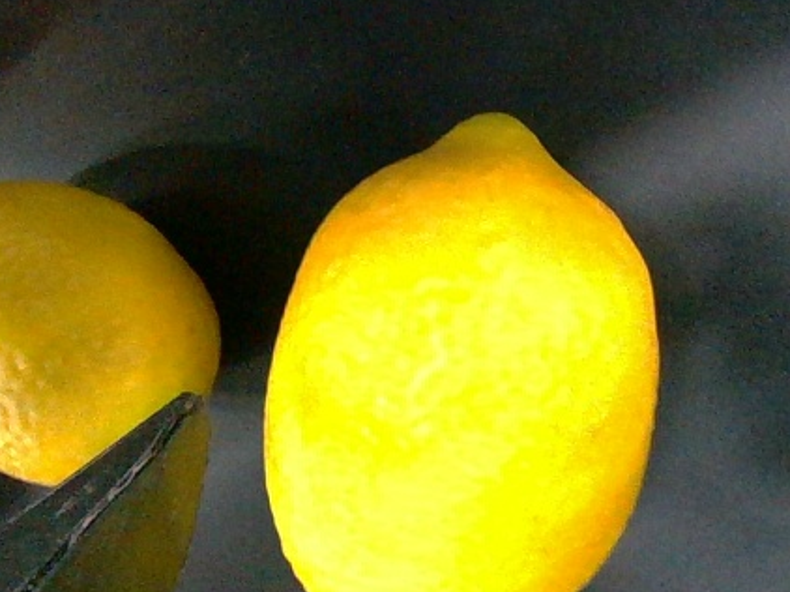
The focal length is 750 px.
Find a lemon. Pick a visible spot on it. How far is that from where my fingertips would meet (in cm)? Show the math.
Where the fingertips would meet: at (520, 424), depth ≈ 10.0 cm
Lemon: at (465, 383), depth ≈ 9.7 cm
Forward = object depth - fingertip depth = 9.7 - 10.0 = -0.3 cm
Right of the fingertips ≈ -0.7 cm
Down from the fingertips ≈ -0.6 cm
Straight-line distance = √(forward² + right² + down²) = √((-0.3)² + (-0.7)² + (-0.6)²) = 1.0 cm
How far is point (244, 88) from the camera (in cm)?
17.7
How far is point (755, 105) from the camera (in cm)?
14.2
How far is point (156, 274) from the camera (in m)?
0.15
